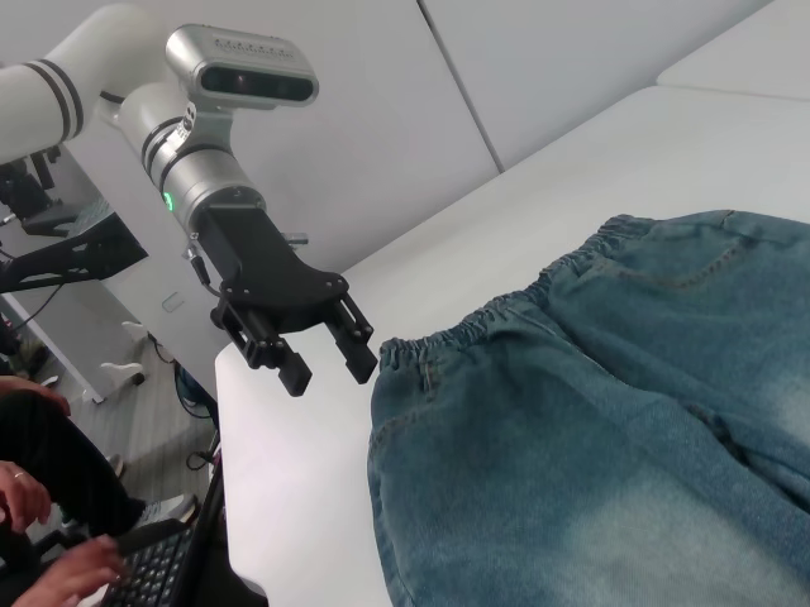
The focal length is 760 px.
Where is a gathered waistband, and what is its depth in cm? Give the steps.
Position in the image: (623, 228)
Endpoints: (384, 367), (654, 220)
Span in pixels = sqrt((654 - 384)**2 + (367 - 220)**2) = 307 px
Actual span ~ 24.0 cm
Distance = focal length * actual span / span in pixels = 760 * 24.0 / 307 = 59.4 cm
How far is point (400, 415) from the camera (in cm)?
55.2
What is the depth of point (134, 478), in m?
2.464
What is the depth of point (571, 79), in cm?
87.6
